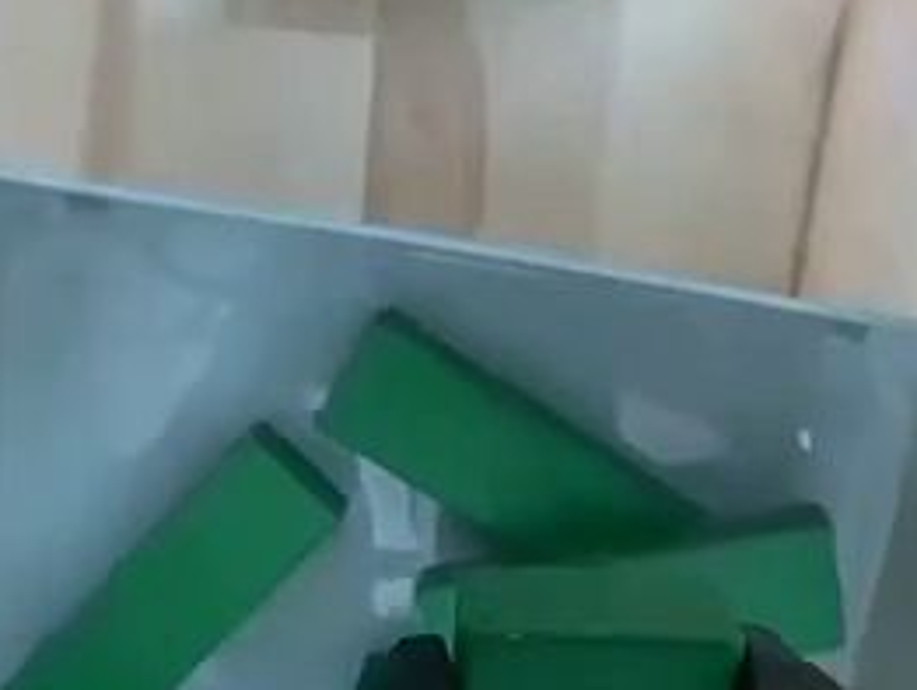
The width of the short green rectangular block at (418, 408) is 2.5 centimeters.
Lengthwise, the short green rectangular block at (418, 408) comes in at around 6.0 centimeters.
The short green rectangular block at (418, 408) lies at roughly 20.6 centimeters from the camera.
